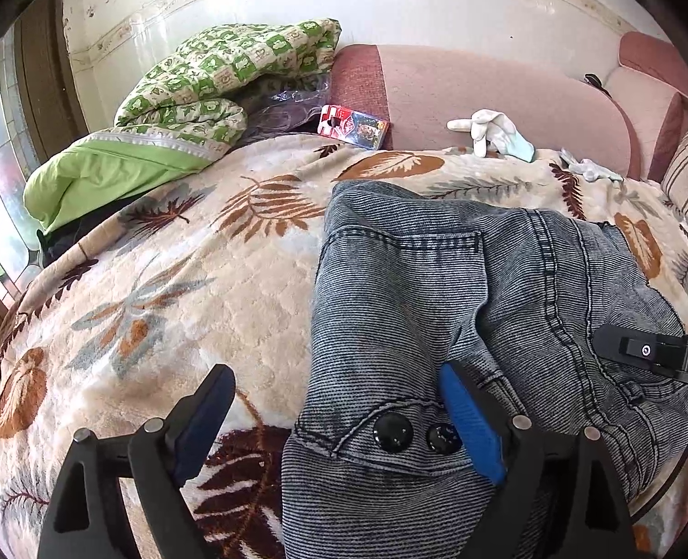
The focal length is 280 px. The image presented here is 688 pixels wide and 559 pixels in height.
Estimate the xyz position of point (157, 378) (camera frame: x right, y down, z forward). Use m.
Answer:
(-0.116, 0.061, 0.139)

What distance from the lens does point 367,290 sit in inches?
4.64

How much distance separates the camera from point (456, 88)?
382 millimetres

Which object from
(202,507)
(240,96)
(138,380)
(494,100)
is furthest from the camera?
(240,96)

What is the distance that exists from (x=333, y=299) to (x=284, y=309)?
0.076m

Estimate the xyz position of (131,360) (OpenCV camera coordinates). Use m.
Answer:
(-0.146, 0.054, 0.147)

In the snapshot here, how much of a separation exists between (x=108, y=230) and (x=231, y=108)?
0.275 metres

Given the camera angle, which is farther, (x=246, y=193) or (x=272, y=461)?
(x=246, y=193)

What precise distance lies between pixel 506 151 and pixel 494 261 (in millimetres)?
398

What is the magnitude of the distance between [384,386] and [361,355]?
1.4 centimetres

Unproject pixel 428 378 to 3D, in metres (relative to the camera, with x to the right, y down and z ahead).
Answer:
(0.034, 0.039, 0.102)

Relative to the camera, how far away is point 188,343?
0.535 feet

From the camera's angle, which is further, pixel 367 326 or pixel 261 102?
pixel 261 102

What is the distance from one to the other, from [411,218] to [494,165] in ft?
1.046

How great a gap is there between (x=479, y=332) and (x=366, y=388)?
0.061 m

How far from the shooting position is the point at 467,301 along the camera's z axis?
12.4cm

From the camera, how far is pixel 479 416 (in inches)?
2.85

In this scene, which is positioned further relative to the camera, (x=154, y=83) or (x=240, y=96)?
(x=240, y=96)

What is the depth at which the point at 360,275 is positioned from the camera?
0.405ft

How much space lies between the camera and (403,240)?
0.143 m

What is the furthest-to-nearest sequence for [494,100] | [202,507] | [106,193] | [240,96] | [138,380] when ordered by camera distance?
[240,96], [494,100], [106,193], [138,380], [202,507]

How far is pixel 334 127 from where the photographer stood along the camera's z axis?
0.438m

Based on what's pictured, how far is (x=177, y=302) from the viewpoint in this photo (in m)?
0.194
